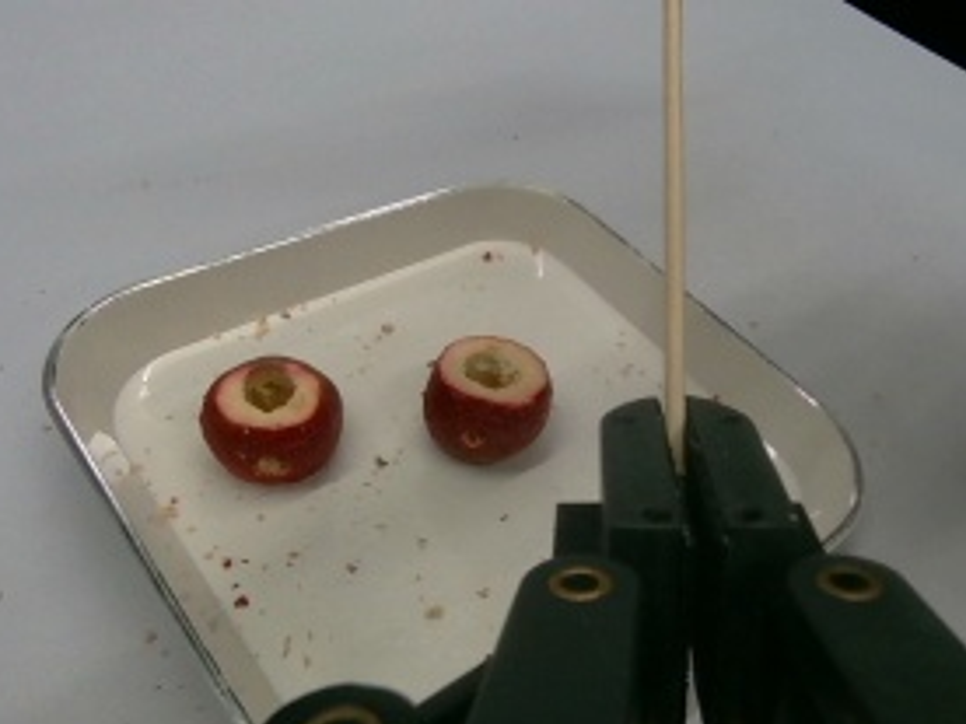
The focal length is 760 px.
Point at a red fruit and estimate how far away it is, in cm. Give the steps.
Position in the image: (274, 410)
Opposite edges: (271, 358), (271, 480)
Span in the image = 480 − 358 = 122 px
Actual span ≈ 2.7 cm
Depth = focal length × actual span ÷ span in the image = 760 × 2.7 ÷ 122 = 16.8 cm
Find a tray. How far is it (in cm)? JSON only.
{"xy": [337, 578], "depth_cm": 15.9}
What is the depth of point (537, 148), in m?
0.292
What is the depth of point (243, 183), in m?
0.243
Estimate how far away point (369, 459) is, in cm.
18.0
